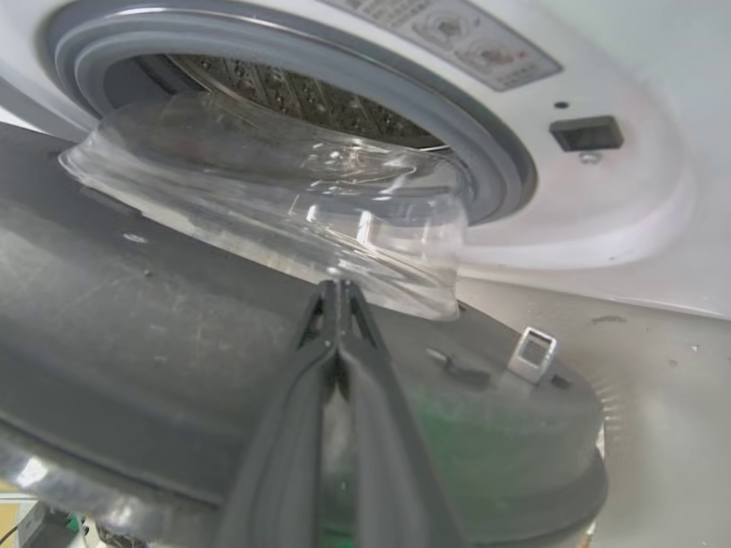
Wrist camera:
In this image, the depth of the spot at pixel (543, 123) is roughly 6.5 inches.
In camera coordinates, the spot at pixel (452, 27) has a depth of 4.7 inches.
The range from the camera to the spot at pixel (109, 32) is 6.1 inches.
